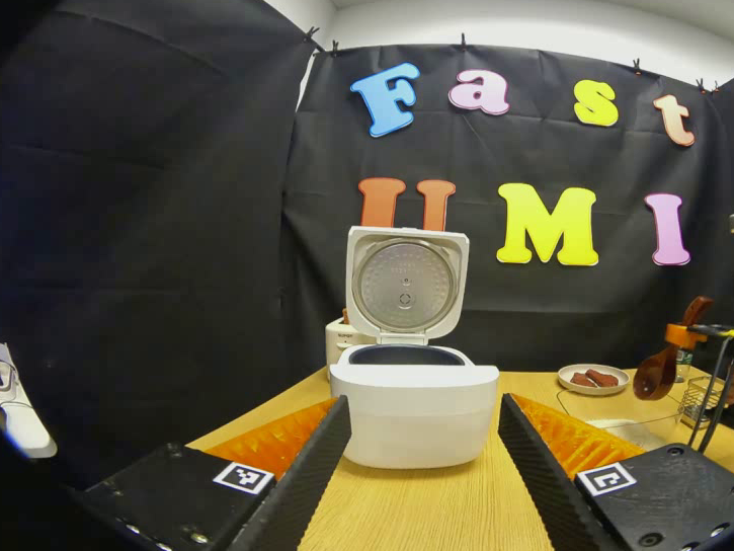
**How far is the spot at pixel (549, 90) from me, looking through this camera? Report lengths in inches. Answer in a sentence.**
The camera depth at the spot at pixel (549, 90) is 32.0 inches.

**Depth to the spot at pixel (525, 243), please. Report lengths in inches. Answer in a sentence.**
Measured from the camera, the spot at pixel (525, 243) is 34.2 inches away.

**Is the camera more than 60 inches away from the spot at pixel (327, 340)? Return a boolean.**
false

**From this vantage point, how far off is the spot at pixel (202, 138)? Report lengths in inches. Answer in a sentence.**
The range from the camera to the spot at pixel (202, 138) is 28.7 inches.

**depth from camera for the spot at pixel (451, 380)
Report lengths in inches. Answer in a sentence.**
The spot at pixel (451, 380) sits 14.1 inches from the camera.

